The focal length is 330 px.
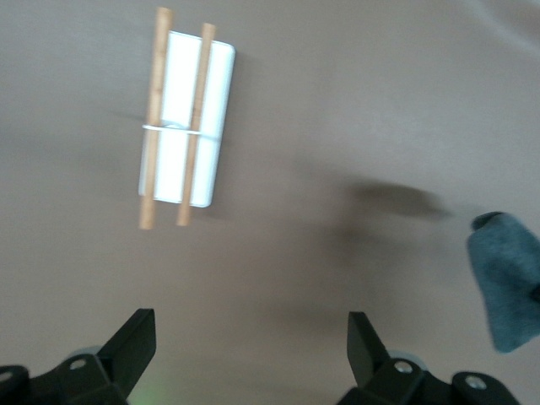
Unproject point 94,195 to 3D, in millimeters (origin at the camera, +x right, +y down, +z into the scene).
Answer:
(-275, -17, 502)

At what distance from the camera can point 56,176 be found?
0.489 m

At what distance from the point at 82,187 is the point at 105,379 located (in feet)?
1.530

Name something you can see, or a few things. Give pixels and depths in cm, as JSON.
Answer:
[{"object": "towel", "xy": [506, 287], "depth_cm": 36.5}, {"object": "rack", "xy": [216, 101], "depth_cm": 47.2}]

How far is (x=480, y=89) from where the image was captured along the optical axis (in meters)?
0.513

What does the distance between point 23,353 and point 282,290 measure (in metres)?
0.466

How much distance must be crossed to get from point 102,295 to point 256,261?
0.875 feet

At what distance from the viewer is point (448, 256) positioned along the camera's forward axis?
59.5 cm

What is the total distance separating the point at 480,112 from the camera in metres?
0.524

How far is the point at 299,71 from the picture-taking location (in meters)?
0.480

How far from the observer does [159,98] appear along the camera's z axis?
35.0 cm

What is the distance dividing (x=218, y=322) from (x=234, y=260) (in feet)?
0.416

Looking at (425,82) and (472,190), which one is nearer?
(425,82)

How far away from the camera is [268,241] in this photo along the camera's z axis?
552 mm

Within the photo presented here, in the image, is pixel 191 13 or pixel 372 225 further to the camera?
pixel 372 225

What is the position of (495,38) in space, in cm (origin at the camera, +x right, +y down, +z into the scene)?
(33.9, -25.5, 49.4)

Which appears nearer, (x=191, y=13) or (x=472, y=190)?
(x=191, y=13)

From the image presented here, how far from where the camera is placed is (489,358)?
0.676m
